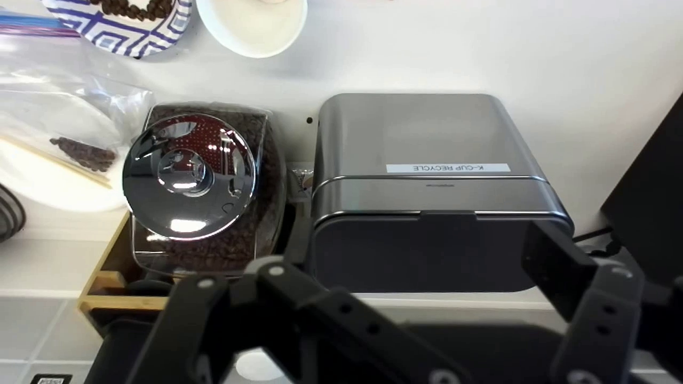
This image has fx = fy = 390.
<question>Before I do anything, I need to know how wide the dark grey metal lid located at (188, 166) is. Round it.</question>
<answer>12cm</answer>
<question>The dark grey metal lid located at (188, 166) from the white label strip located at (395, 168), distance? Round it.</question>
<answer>20cm</answer>
